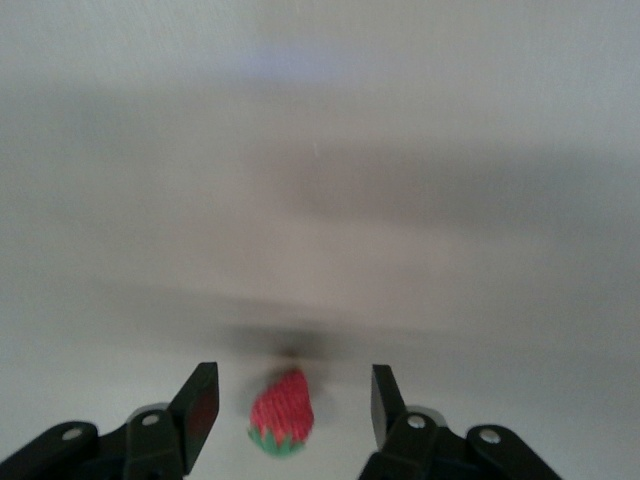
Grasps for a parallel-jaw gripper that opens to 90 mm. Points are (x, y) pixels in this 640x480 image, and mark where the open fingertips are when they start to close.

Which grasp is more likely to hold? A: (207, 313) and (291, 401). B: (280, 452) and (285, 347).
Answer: B

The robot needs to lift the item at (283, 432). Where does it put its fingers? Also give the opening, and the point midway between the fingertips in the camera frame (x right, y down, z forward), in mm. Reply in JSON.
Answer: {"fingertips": [[232, 394], [334, 413]], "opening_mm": 53, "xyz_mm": [-20, 82, 196]}

